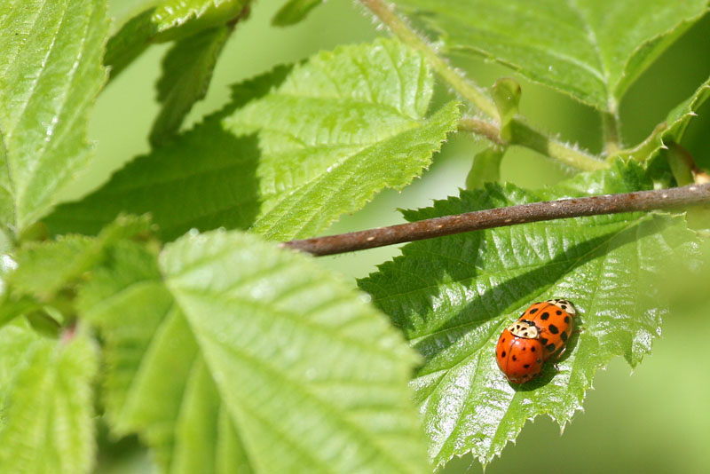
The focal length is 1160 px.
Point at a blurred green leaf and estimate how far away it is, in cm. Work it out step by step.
Pixel: (284, 150)
Opposite edges: (53, 232), (454, 104)
Size in the image = sqrt((454 - 53)**2 + (232 - 104)**2) = 421 px
Physical size ~ 4.7 cm
Distance from the camera = focal length * physical size / size in the image = 1160 * 4.7 / 421 = 13.0 cm
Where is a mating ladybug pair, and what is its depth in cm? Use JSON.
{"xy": [534, 339], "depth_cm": 10.9}
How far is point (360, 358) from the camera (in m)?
0.088
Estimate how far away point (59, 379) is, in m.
0.091
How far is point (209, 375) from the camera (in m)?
0.089
